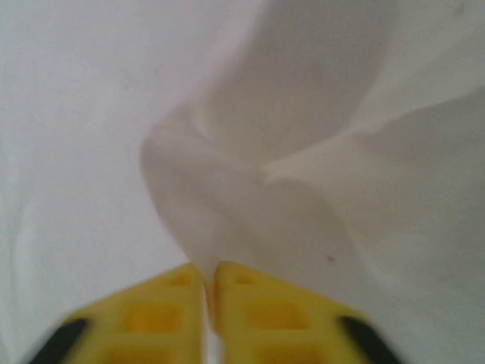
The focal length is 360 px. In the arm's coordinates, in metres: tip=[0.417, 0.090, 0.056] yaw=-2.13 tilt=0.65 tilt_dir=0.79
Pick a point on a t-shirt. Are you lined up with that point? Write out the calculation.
T-shirt: at (217, 192)
Going straight down, the gripper lands at: (277, 219)
Gap right in the image ≈ -0.025 m
Gap up in the image ≈ 0.003 m
Image right, in the arm's axes = (cos(yaw), sin(yaw)) = (cos(-2.13), sin(-2.13)) = (-0.531, -0.848)
Image up, in the arm's axes = (-sin(yaw), cos(yaw)) = (0.848, -0.531)
Move = gap right × image right + gap up × image up = -0.025 × (-0.531, -0.848) + 0.003 × (0.848, -0.531) = (0.016, 0.020) m
Goal = tip + move = (0.417, 0.090) + (0.016, 0.020) = (0.433, 0.110) m
Length of the move = √(0.016² + 0.020²) = 0.026 m
Lined up (within 0.02 m)? 0.026 ≥ 0.02, so no
